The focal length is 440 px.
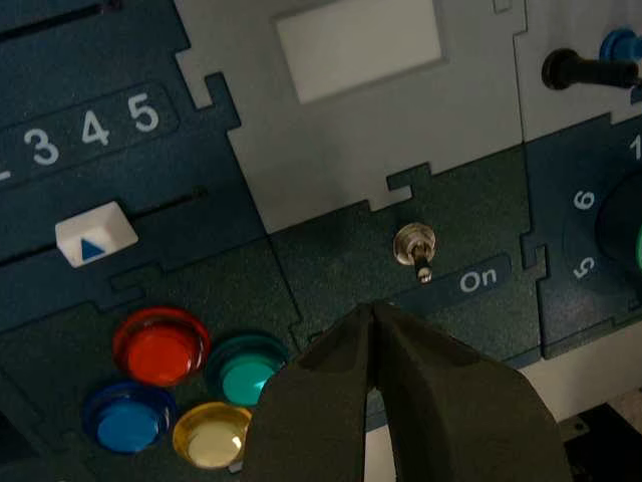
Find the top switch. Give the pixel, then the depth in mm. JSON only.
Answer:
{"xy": [414, 246], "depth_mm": 158}

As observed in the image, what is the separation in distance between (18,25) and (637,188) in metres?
0.211

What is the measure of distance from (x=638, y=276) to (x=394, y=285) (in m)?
0.105

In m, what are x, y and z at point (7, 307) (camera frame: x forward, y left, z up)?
(0.143, 0.100, -0.021)

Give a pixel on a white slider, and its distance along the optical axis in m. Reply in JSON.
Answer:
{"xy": [95, 233], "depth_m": 0.125}

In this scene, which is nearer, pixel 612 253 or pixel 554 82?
pixel 554 82

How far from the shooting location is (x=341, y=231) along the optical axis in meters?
0.156

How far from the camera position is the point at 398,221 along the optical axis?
0.520 feet

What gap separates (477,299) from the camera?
18.0 centimetres

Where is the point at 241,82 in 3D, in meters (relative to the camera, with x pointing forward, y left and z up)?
(0.131, 0.024, 0.047)

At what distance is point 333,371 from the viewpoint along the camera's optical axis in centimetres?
8.7

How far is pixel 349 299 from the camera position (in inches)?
6.57

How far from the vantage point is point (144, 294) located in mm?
150

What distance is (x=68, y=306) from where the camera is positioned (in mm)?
147

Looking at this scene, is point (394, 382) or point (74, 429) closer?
point (394, 382)

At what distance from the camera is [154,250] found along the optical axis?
145mm

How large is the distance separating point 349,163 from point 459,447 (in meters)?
0.099

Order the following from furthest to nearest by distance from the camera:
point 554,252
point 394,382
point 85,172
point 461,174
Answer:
point 554,252 > point 461,174 > point 85,172 > point 394,382

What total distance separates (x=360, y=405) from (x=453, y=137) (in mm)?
107
